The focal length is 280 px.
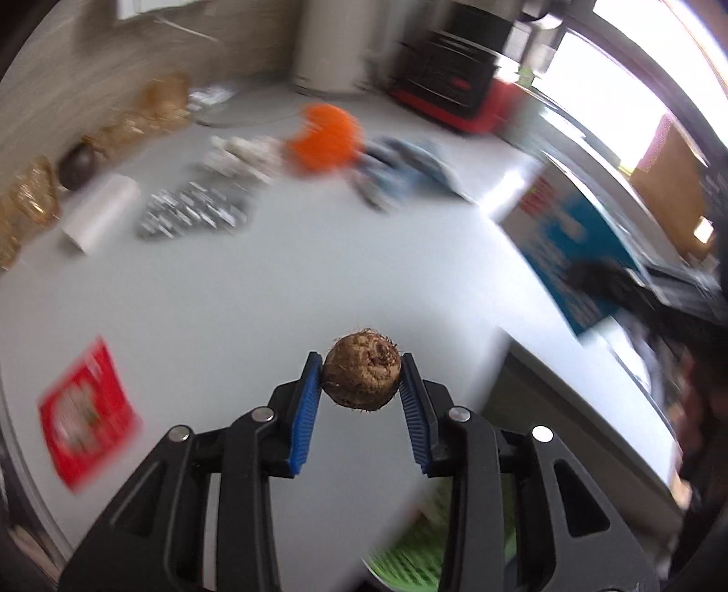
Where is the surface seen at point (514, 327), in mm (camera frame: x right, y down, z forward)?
(146, 29, 235)

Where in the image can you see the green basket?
(409, 553)

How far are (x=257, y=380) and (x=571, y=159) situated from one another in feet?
2.529

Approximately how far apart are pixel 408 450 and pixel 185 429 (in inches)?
5.79

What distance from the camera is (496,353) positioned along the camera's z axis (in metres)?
0.217

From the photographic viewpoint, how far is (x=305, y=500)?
5.43 inches

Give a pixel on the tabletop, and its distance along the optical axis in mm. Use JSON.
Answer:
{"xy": [227, 318], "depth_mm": 190}

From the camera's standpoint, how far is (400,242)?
259 mm

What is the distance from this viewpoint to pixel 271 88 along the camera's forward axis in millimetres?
437

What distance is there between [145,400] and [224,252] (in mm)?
137

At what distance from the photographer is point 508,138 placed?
0.485 metres

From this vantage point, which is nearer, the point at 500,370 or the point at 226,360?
the point at 226,360

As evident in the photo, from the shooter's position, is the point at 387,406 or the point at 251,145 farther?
the point at 251,145

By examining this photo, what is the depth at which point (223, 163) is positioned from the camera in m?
0.247

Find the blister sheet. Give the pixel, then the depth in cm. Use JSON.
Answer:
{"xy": [194, 211], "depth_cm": 21.9}

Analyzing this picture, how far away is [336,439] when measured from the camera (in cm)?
16.3

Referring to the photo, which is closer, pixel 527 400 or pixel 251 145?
pixel 527 400

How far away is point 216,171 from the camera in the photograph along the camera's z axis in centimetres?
27.1

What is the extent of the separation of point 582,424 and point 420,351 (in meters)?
0.237

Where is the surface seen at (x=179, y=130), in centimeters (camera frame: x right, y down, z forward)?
(-28.1, -26.1, 31.6)
